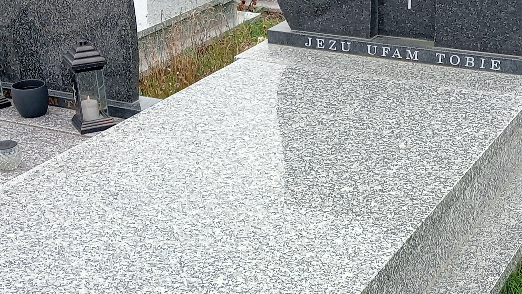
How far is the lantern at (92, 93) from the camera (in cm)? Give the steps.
Edges: (81, 41), (95, 131)
Real size: about 29.0 cm
Apparent size = sqrt((95 - 81)^2 + (131 - 41)^2) = 91 px
Focal length: about 950 px
Depth = focal length * real size / apparent size = 950 * 29.0 / 91 = 302.7 cm
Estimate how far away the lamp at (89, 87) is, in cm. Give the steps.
Edges: (81, 41), (94, 131)
Real size: about 29.1 cm
Apparent size = sqrt((94 - 81)^2 + (131 - 41)^2) = 91 px
Depth = focal length * real size / apparent size = 950 * 29.1 / 91 = 303.8 cm
